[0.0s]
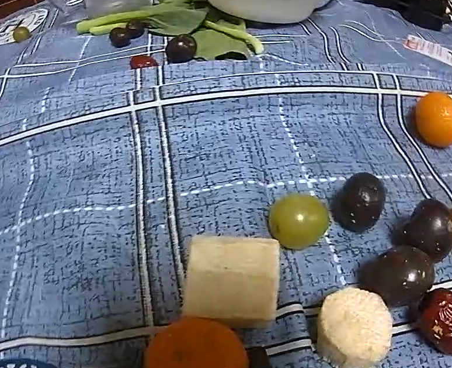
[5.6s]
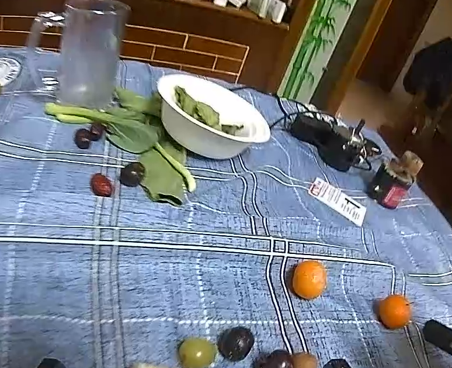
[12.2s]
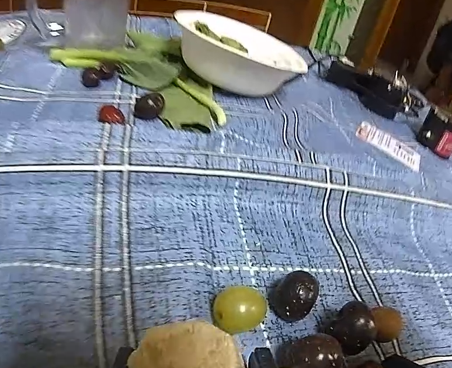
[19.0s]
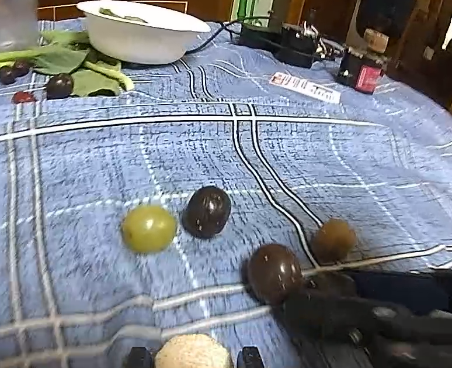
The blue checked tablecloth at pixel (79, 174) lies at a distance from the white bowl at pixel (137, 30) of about 0.19m.
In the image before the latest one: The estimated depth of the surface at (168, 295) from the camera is 0.17m.
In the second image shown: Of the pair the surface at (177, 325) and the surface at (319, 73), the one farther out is the surface at (319, 73).
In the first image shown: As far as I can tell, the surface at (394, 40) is 0.33m from the camera.
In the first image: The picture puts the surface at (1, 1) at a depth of 0.90m.
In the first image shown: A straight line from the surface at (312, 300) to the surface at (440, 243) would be 0.06m long.
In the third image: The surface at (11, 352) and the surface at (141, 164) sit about 0.13m from each other.
